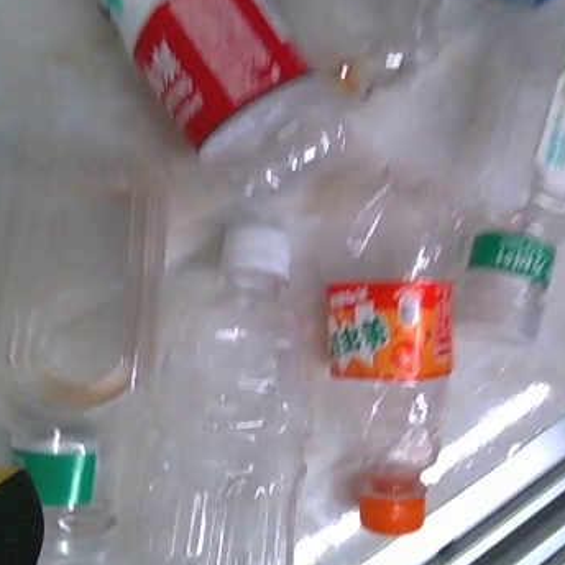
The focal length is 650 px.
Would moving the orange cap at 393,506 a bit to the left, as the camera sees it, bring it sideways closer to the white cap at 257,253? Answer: yes
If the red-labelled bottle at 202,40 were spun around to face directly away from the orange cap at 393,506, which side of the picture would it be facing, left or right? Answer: left
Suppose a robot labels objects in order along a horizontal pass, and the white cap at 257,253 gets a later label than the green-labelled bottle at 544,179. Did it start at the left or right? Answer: right
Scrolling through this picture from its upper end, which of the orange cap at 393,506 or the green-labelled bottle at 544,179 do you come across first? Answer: the green-labelled bottle
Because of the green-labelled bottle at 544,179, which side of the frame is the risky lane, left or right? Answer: right
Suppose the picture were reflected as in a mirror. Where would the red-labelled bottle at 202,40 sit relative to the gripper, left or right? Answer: right
